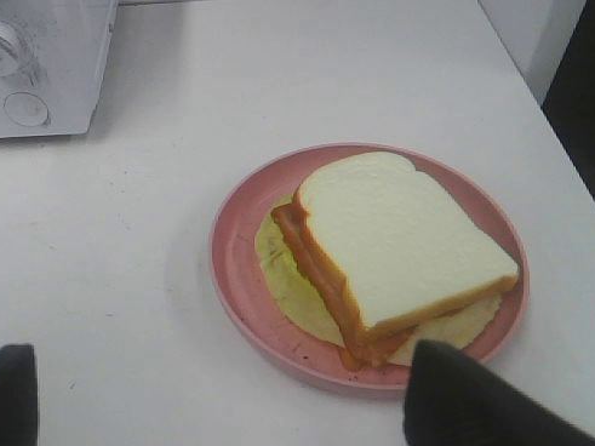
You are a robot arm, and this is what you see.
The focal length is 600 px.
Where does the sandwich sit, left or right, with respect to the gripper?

right

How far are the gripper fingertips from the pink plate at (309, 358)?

27.4 cm

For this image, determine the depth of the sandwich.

37.0 cm

